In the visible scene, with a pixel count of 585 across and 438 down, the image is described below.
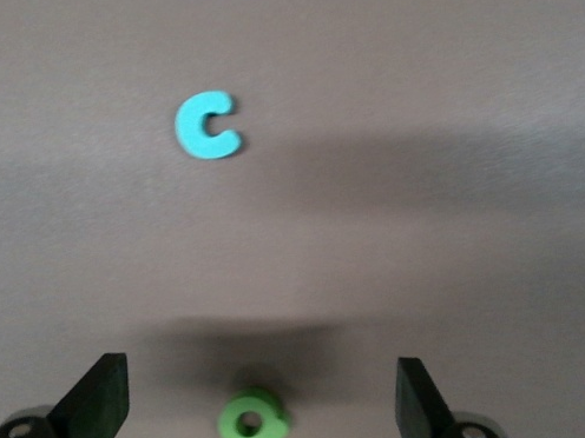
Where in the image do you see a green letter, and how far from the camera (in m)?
(250,427), 0.189 m

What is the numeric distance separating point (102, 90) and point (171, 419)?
136 millimetres

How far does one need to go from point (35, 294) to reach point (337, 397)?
0.130 meters

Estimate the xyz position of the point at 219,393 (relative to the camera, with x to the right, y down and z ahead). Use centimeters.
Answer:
(-3.0, 7.2, 18.9)

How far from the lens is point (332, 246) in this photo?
0.180 m

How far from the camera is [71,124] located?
0.579 ft

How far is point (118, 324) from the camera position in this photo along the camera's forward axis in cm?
18.6

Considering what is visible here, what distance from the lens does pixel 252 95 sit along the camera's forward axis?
0.174 metres

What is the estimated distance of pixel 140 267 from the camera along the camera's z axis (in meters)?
0.183

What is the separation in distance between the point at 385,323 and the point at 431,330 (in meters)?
0.019

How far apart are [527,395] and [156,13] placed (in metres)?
0.211

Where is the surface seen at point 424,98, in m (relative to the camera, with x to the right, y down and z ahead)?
(0.050, -0.046, 0.173)

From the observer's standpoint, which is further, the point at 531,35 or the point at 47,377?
the point at 47,377

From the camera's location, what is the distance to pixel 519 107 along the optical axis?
17.2 cm

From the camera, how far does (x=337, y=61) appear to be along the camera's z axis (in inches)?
6.76

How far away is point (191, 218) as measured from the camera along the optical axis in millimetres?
180
